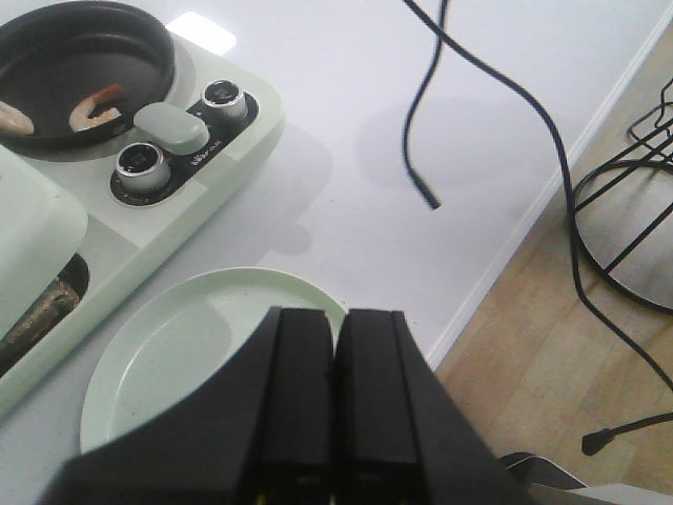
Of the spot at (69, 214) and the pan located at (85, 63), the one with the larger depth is the pan located at (85, 63).
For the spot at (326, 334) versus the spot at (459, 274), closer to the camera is the spot at (326, 334).
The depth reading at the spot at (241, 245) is 41.6cm.
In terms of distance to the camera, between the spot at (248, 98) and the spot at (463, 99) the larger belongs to the spot at (463, 99).
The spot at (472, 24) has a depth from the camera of 57.9cm.
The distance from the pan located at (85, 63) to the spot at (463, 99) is 35.1cm.
